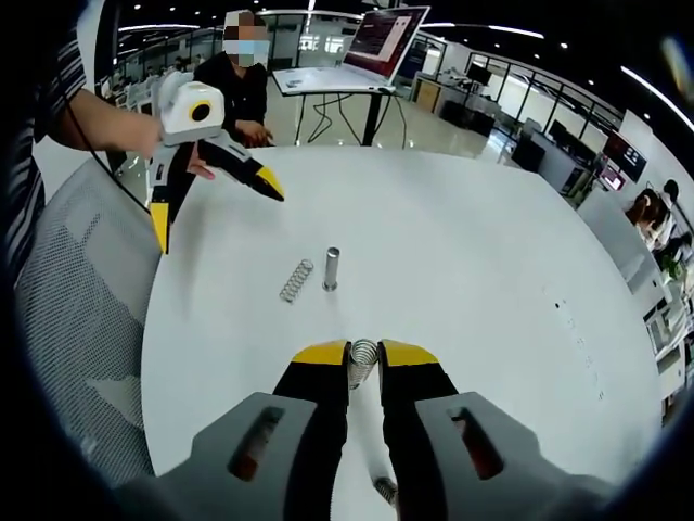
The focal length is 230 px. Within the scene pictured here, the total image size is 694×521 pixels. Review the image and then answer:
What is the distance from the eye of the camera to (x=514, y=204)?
0.54m

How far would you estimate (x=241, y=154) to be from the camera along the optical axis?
237 millimetres

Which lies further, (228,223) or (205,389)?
(228,223)

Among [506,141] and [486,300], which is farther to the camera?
[506,141]

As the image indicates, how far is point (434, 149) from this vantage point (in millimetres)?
2394

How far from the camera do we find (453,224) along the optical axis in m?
0.41

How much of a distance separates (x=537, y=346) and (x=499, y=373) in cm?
10.0

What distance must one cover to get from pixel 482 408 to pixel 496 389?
220 millimetres

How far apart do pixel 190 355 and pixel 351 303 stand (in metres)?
0.19

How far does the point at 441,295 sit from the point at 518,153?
408.3 cm

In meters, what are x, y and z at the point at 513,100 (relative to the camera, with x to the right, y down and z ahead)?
(3.295, -3.185, 3.189)

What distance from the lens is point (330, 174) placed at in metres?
0.44

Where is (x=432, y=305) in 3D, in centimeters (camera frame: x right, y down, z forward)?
(9.3, 6.6, 26.8)

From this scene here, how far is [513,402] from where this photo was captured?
180 millimetres

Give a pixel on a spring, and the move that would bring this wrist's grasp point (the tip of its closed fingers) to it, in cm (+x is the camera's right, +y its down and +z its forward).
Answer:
[362, 360], offset (-0.1, -0.2, -0.9)

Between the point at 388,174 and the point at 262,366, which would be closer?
the point at 262,366

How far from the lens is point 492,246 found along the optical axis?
1.263 ft

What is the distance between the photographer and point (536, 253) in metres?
0.41
